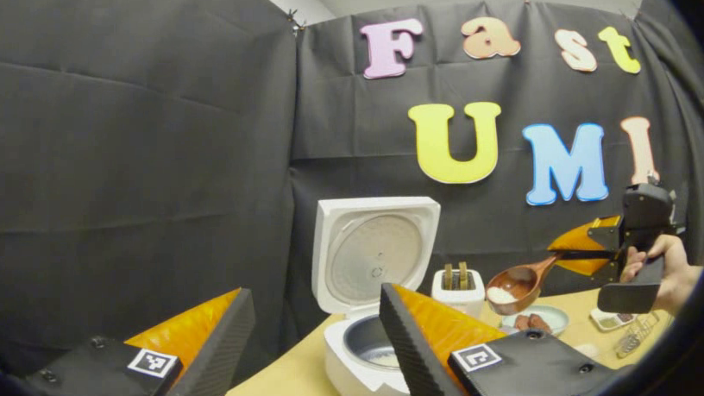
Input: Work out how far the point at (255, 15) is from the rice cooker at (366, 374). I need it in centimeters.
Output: 147.9
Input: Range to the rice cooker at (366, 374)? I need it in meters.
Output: 0.353
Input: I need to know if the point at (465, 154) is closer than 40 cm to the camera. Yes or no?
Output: no
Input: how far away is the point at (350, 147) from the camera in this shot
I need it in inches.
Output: 44.0
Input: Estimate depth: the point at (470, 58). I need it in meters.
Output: 0.943
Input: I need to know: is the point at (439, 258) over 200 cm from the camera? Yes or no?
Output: no
